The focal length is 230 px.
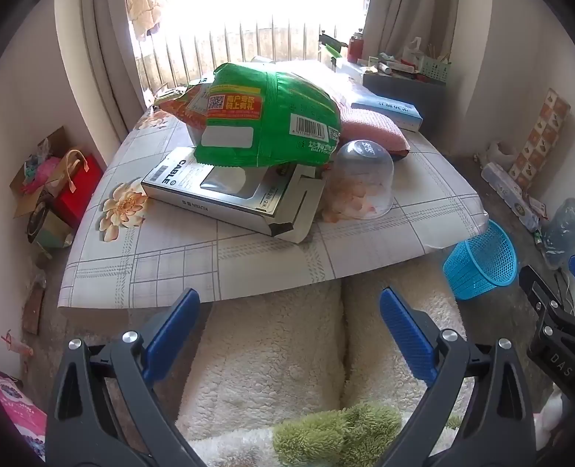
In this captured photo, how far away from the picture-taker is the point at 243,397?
15.9 cm

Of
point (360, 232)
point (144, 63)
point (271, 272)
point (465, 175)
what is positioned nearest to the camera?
point (271, 272)

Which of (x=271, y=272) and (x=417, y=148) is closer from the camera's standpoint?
(x=271, y=272)

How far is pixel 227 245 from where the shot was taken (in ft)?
0.71

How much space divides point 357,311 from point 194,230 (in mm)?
206

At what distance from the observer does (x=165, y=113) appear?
433 millimetres

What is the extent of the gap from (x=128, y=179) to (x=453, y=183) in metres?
0.49

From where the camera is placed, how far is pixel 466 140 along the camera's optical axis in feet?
3.32

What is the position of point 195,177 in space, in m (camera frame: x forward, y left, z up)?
(0.237, 0.105, 0.063)

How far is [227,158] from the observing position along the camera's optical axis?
0.641ft

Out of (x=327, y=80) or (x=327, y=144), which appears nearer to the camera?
(x=327, y=144)

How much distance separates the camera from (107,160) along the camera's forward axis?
37.70 inches

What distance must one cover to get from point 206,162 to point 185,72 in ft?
7.84

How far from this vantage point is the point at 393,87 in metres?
0.85

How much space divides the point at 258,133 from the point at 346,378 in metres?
0.27

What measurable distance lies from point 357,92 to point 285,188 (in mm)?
414

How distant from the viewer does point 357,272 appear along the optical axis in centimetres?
19.4

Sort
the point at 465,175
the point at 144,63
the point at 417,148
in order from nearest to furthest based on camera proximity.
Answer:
the point at 417,148 → the point at 465,175 → the point at 144,63

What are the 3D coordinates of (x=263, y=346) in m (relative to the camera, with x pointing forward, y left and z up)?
(0.188, 0.022, -0.104)

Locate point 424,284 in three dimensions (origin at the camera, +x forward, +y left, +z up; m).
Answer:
(0.206, -0.146, -0.056)

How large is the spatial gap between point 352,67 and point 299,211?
1097 mm

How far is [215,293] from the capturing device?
0.19 m

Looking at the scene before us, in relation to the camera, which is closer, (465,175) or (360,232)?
(360,232)
